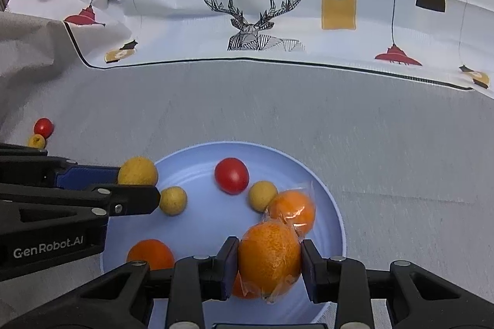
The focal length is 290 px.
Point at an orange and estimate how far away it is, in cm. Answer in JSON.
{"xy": [293, 206], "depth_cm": 22.0}
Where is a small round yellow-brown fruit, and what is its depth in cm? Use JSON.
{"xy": [172, 203], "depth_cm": 24.1}
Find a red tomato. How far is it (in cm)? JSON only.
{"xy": [231, 171], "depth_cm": 25.8}
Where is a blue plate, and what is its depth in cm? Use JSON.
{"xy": [214, 215], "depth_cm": 25.5}
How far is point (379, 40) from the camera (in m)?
0.433
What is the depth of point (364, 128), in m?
0.318
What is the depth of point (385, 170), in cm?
28.3
